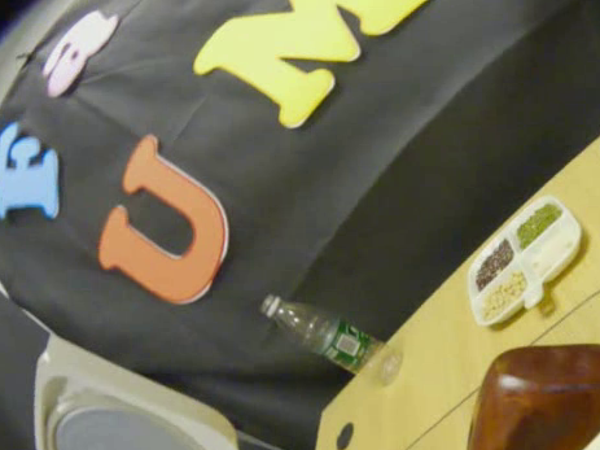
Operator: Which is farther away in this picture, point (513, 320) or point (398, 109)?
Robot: Point (398, 109)
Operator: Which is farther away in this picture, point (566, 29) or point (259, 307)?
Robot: Point (259, 307)
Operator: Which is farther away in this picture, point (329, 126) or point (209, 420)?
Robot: Point (329, 126)
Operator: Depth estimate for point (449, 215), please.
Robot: 621 millimetres
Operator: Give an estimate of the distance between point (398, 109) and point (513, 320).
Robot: 405 millimetres
